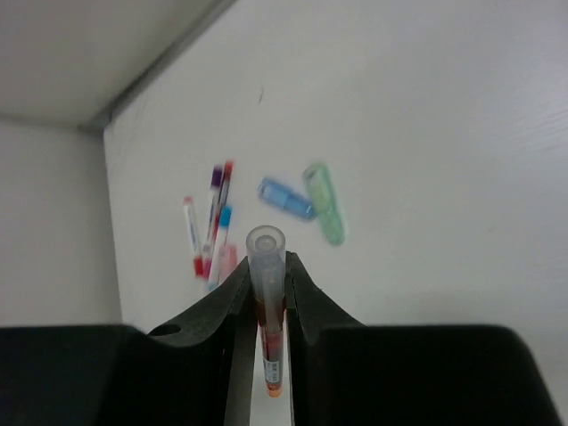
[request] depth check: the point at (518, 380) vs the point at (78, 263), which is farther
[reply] the point at (78, 263)
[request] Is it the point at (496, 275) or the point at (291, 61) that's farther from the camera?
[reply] the point at (291, 61)
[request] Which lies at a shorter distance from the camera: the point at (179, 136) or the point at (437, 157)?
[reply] the point at (437, 157)
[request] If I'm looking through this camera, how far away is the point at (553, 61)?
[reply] approximately 9.3 inches
